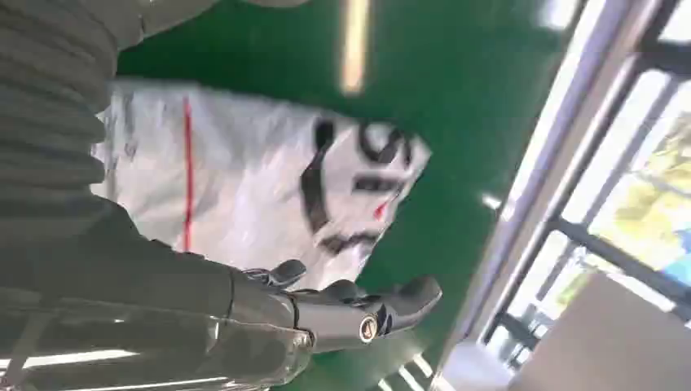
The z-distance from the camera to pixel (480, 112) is 12.3 in.
